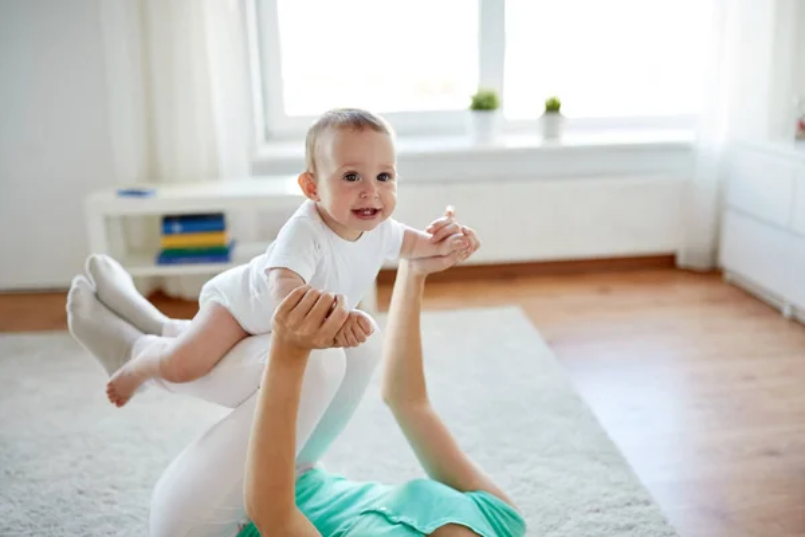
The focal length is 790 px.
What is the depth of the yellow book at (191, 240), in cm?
302.9
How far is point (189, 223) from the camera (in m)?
3.031
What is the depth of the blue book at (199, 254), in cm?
301.8
